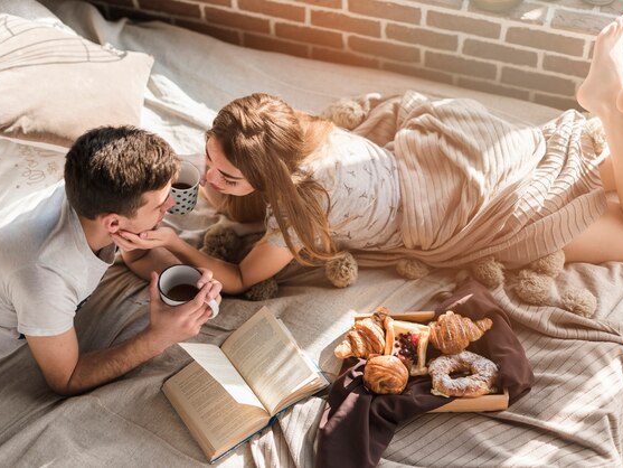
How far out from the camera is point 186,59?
2447 millimetres

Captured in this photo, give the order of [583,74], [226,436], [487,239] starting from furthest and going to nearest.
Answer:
1. [583,74]
2. [487,239]
3. [226,436]

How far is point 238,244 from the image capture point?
1.95 m

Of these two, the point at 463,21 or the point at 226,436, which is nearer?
the point at 226,436

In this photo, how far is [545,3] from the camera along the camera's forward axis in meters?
2.27

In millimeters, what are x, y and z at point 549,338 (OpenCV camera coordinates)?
(615, 270, 1733)

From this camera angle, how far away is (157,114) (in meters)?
2.25

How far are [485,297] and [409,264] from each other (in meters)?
0.24

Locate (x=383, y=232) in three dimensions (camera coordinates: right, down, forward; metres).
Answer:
(0.20, 0.00, 1.85)

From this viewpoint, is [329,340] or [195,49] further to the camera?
[195,49]

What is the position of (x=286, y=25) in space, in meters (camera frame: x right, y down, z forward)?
(-0.09, -0.80, 2.58)

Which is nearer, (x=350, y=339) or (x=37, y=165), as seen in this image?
(x=350, y=339)

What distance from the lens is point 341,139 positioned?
5.82 ft

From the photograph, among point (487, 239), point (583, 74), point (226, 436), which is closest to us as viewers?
point (226, 436)

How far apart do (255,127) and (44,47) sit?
3.08ft

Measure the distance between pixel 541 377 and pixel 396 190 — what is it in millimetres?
605

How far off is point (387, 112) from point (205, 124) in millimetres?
595

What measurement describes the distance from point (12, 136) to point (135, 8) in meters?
1.00

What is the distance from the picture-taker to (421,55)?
249 centimetres

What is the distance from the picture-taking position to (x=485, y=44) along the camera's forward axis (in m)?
2.37

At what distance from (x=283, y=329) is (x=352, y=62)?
1.30m

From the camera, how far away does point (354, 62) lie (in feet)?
8.56

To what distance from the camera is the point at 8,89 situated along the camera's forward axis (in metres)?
1.98
